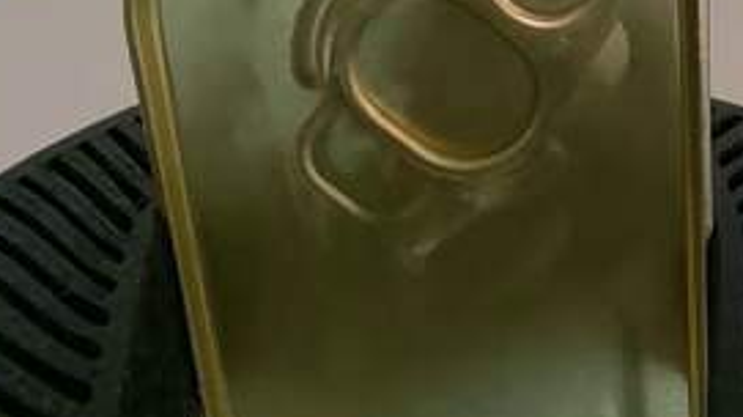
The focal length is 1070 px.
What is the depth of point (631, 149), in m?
0.101
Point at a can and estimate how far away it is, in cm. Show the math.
Location: (415, 31)
Endpoints: (178, 269), (706, 230)
Apparent size = sqrt((706 - 178)^2 + (269 - 230)^2) = 529 px
Physical size ≈ 5.1 cm
Distance = focal length * physical size / apparent size = 1070 * 5.1 / 529 = 10.3 cm
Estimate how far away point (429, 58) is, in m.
0.099
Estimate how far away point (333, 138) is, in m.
0.100
